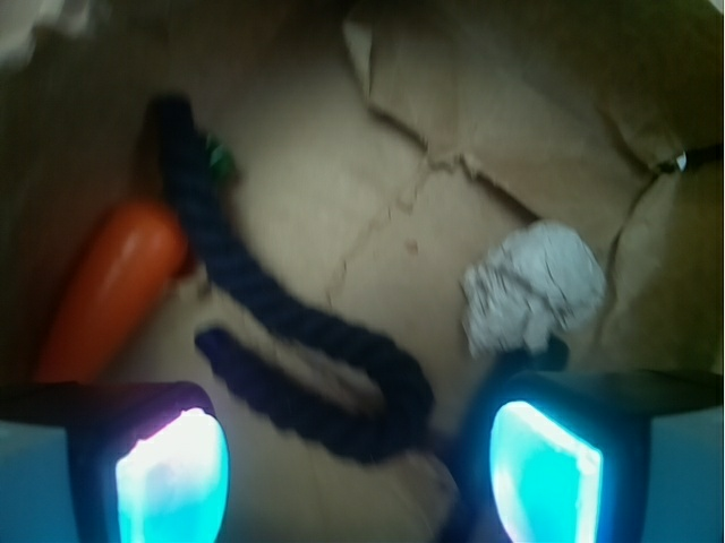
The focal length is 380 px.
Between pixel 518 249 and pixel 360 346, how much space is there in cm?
7.2

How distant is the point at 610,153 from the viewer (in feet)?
0.55

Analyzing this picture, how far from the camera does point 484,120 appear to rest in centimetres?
17.3

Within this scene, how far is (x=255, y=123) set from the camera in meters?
0.18

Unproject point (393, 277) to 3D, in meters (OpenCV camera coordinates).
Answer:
(0.024, 0.001, 0.181)

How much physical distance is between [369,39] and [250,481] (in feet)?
0.69

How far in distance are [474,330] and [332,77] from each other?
140mm

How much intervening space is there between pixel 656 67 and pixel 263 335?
20.5 cm

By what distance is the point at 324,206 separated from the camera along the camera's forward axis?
7.27 inches

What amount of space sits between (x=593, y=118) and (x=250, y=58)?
16.9 cm

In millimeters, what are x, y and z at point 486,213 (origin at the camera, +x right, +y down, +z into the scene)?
(68, -31, 179)

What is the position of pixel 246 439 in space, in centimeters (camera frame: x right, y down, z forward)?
(-4.5, 7.5, 17.0)

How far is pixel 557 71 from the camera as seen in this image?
0.17 m

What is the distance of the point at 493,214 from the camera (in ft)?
0.58

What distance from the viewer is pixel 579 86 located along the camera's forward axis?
0.545 feet

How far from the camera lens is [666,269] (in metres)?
0.15

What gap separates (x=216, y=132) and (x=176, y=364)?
4.56 inches

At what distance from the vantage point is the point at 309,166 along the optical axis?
186 mm
